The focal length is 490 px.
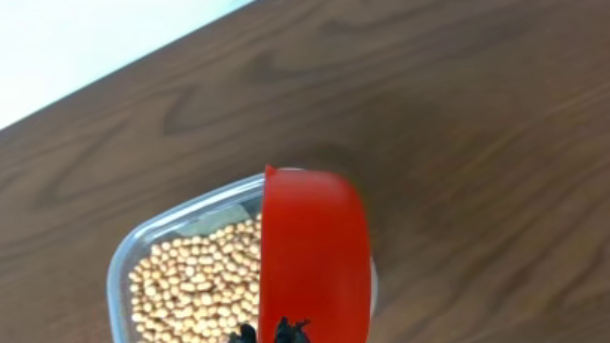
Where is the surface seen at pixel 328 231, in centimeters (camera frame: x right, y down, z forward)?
(0.5, 1.4, 11.3)

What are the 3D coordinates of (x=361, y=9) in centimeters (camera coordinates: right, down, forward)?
(4.9, -14.4, 44.7)

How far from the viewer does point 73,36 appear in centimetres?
42.5

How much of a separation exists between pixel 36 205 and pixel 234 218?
8.84 inches

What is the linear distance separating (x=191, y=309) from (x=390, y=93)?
23.1 centimetres

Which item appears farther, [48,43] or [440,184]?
[48,43]

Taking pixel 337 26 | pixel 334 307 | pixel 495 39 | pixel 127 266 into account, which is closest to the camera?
pixel 334 307

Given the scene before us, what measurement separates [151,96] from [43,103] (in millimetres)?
120

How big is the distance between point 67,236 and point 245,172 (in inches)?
6.61

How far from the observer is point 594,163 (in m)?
0.35

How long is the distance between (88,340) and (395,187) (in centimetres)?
26.5

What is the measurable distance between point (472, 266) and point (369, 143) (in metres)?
0.12

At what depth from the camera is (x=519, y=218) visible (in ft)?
1.12

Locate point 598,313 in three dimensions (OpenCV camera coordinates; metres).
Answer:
(0.177, 0.087, 0.306)

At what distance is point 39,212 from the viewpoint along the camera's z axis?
41.9cm

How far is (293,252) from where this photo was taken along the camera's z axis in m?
0.11

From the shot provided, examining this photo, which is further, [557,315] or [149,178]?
[149,178]

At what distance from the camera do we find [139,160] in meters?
0.42

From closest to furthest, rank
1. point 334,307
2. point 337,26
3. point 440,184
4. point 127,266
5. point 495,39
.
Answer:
point 334,307 → point 127,266 → point 440,184 → point 495,39 → point 337,26

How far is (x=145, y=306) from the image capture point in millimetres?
294

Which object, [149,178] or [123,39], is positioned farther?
[123,39]

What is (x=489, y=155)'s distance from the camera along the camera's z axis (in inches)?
14.33

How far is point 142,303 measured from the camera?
0.29 m
